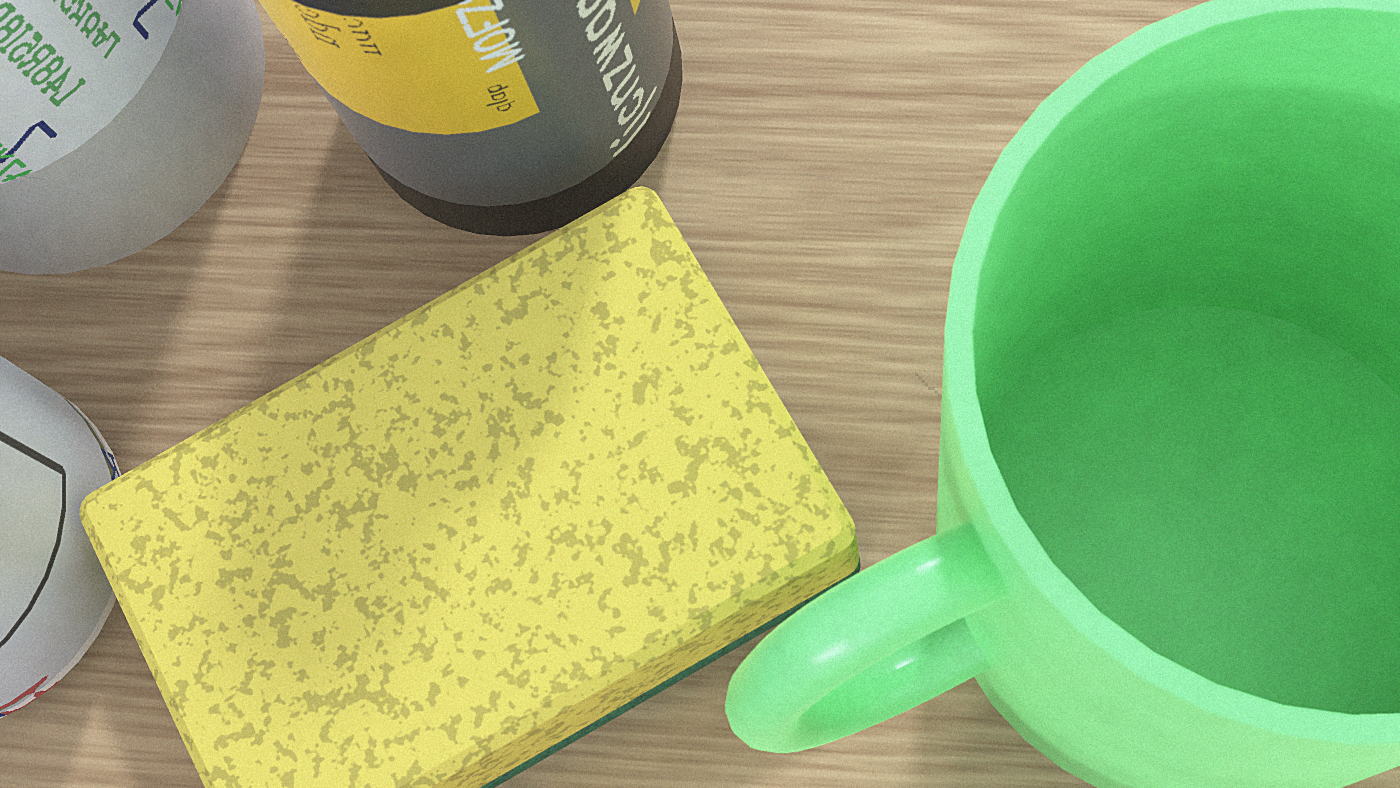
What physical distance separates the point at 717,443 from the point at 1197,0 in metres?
0.123

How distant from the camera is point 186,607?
301 millimetres

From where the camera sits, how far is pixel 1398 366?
30.9cm

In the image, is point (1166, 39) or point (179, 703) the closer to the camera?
point (1166, 39)

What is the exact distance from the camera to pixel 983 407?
0.307 m

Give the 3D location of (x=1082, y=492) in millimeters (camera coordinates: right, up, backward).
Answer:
(63, -16, -318)

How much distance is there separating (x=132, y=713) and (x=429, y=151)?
108 mm

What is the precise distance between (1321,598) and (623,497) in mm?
112

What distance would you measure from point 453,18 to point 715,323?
0.216 feet

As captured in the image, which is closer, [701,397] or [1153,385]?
[701,397]

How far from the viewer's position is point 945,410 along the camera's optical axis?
22.8 cm

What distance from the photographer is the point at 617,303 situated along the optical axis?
30.7 centimetres

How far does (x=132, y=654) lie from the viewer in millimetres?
332

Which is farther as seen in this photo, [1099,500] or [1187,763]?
[1099,500]

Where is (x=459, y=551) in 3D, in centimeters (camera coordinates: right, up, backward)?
(-3.7, -2.4, -29.9)

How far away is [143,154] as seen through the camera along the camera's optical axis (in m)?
0.329

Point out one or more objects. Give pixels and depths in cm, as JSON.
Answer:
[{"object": "mug", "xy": [1158, 429], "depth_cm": 32.0}]

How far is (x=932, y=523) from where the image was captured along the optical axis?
323mm
